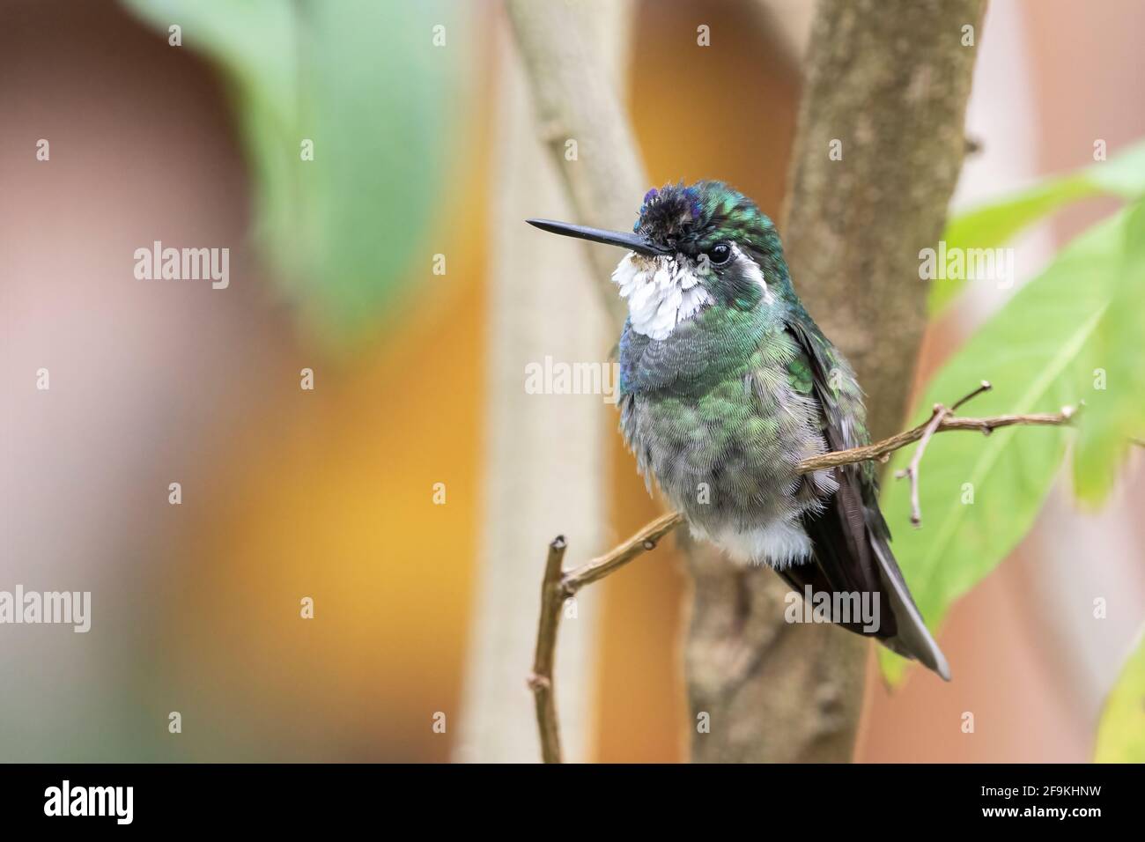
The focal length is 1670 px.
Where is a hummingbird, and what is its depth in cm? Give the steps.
Pixel: (750, 407)
Edge pixels: (644, 197), (946, 678)
Size in pixels = sqrt((946 - 644)**2 + (678 - 197)**2) = 568 px
Actual size ~ 8.5 cm
Depth = focal length * actual size / size in pixels = 1670 * 8.5 / 568 = 25.0 cm
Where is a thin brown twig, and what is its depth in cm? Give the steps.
Pixel: (667, 522)
Edge pixels: (538, 642), (1069, 408)
Size in pixels = sqrt((1069 - 538)**2 + (642 - 408)**2) = 580 px
Actual size ~ 7.3 cm
Depth = focal length * actual size / size in pixels = 1670 * 7.3 / 580 = 21.0 cm
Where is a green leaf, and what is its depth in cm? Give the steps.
Pixel: (1007, 456)
Edge pixels: (886, 673), (1117, 216)
Size in pixels = sqrt((1117 - 886)**2 + (673 - 216)**2) = 512 px
Actual size ~ 7.4 cm
Depth = focal length * actual size / size in pixels = 1670 * 7.4 / 512 = 24.1 cm
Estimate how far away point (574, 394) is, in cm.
32.8
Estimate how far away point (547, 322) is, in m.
0.330
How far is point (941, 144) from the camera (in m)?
0.256
